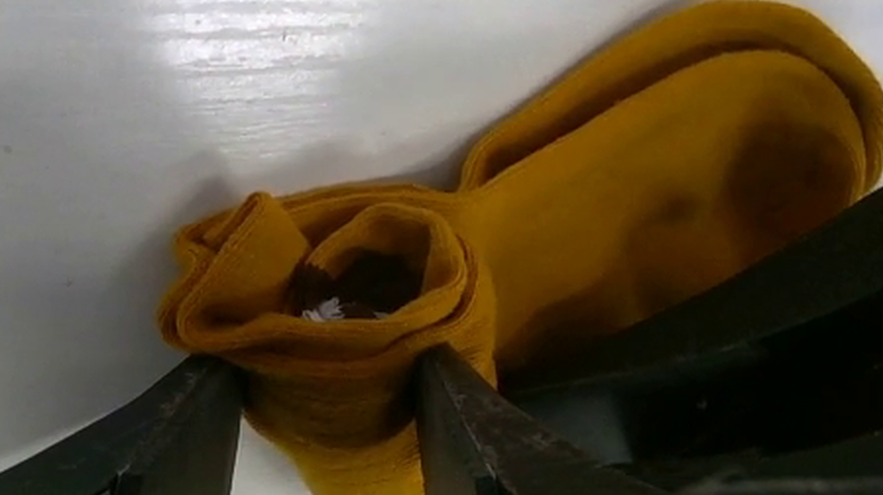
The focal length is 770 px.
What's the distance from the claw tips to the sock at pixel (724, 128), in cm? Leave out the unit.
10.3
